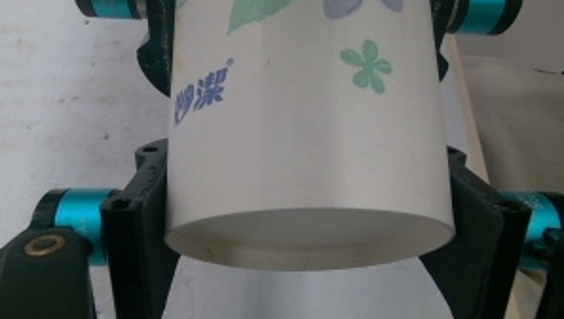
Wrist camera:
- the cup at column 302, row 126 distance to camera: 0.058 metres.
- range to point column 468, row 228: 0.077 metres.
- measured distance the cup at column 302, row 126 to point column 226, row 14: 0.021 metres.
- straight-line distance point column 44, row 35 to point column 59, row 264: 0.194 metres.
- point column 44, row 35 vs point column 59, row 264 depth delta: 0.150 metres.
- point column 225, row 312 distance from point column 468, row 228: 0.125 metres.
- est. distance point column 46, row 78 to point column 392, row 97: 0.196 metres.
